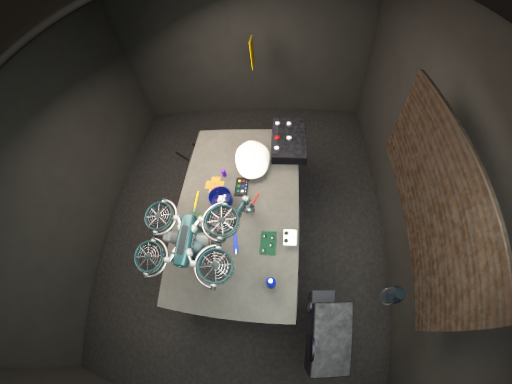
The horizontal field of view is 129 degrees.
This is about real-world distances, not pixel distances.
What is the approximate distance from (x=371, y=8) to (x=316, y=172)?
8.483 ft

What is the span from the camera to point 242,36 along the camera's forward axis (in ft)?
9.168

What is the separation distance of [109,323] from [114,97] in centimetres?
339.8

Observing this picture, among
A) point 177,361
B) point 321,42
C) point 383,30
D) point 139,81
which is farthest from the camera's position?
point 139,81

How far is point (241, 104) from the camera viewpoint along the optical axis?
3.972 metres

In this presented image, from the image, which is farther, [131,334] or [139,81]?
[139,81]

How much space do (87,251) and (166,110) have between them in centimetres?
303.8

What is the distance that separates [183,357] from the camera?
2.068 metres

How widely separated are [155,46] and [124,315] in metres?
4.029

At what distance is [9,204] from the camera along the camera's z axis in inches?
52.26

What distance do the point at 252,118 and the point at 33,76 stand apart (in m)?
3.463

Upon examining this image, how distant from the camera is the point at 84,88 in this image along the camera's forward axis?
2.277 meters

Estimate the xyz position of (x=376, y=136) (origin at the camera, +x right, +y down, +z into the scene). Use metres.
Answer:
(1.768, -0.814, 2.942)

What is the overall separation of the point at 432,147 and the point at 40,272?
3861mm

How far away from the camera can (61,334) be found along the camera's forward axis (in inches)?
68.72

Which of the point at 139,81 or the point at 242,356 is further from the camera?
the point at 139,81

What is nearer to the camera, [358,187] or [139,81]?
[358,187]

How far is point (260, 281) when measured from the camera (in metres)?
1.802

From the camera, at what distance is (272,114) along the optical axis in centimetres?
390.2

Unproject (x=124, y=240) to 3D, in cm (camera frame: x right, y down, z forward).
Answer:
(-192.6, 71.0, 289.1)

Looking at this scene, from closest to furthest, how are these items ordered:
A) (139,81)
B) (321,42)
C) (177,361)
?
(177,361), (321,42), (139,81)

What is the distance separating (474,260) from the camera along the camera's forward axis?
69.1 centimetres

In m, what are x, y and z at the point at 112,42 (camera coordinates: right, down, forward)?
(-2.308, -2.404, 2.576)
